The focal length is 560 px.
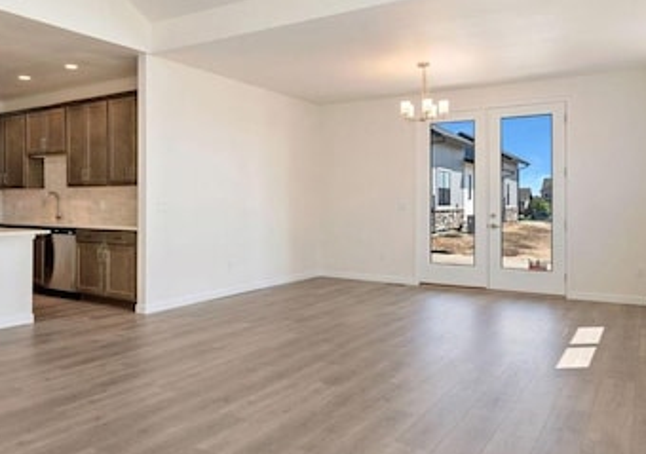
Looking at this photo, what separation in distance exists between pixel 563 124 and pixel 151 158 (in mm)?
5091

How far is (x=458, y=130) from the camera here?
8281 millimetres

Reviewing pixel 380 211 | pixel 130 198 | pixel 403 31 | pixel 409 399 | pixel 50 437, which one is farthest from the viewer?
pixel 380 211

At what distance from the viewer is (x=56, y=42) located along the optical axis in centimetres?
530

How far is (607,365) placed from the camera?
4483 mm

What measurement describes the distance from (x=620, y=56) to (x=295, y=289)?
4.57 metres

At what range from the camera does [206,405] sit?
3.29 meters

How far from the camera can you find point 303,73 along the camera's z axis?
271 inches

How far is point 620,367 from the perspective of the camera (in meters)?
4.45

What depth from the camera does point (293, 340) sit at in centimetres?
490

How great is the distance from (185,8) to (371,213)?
14.4ft

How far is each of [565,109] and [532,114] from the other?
0.37 meters

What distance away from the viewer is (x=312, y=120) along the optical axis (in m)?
8.98

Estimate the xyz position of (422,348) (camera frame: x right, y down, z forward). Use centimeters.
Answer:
(79, 100, 479)

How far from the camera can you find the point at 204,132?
6686 millimetres

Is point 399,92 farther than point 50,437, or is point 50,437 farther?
point 399,92

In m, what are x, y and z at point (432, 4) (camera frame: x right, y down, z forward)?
(0.83, -1.76, 4.66)

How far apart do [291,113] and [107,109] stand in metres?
2.77

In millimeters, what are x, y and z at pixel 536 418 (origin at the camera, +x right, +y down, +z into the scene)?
(1161, 1070, 3341)

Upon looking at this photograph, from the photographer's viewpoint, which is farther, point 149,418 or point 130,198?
point 130,198

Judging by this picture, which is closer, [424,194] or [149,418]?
[149,418]

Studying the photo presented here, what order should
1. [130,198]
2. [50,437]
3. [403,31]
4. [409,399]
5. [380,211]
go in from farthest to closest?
[380,211]
[130,198]
[403,31]
[409,399]
[50,437]

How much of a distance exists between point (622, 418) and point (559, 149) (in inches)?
189
